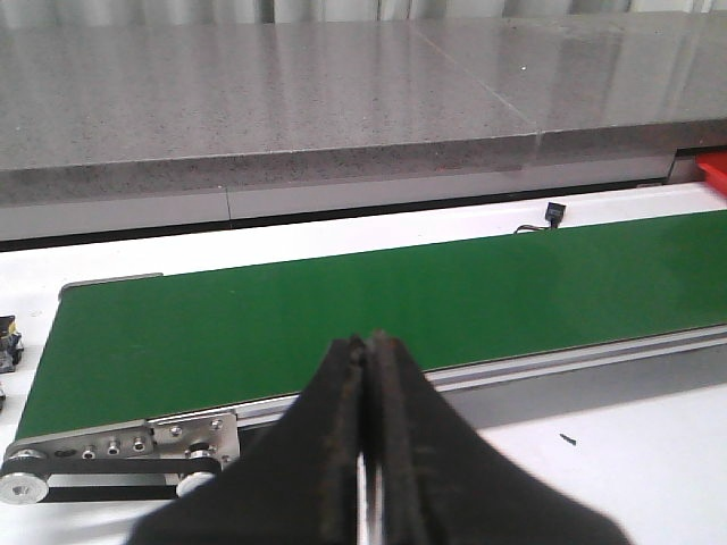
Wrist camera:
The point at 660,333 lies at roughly 16 inches from the camera.
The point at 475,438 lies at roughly 3 inches from the camera.
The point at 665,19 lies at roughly 49 inches from the camera.
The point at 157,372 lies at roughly 15 inches from the camera.
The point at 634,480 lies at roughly 15 inches from the camera.
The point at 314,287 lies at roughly 18 inches from the camera.
